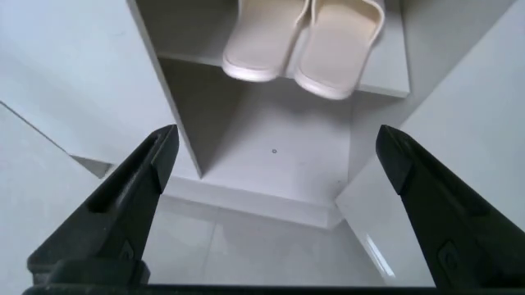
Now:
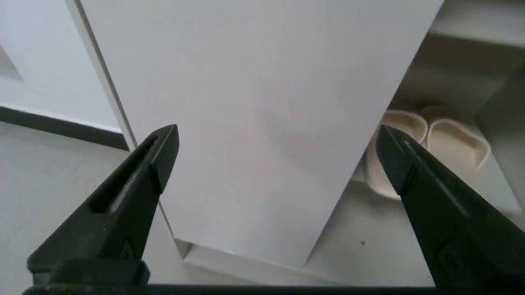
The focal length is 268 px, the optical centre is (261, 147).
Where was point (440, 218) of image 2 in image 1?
on the gripper
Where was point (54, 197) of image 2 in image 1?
out of view
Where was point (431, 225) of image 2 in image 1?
on the gripper
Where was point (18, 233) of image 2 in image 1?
out of view
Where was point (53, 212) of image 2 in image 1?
out of view
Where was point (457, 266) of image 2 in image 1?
on the gripper
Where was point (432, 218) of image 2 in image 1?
on the gripper
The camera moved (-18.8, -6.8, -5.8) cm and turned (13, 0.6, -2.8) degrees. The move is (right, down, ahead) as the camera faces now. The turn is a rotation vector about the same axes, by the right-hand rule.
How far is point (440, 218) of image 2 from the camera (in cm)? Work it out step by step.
In image 1: it moves with the camera, so can't triangulate
Depth by eye ≈ 8.6 cm
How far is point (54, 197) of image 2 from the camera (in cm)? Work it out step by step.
In image 1: out of view, so can't triangulate
Depth by eye ≈ 73.5 cm
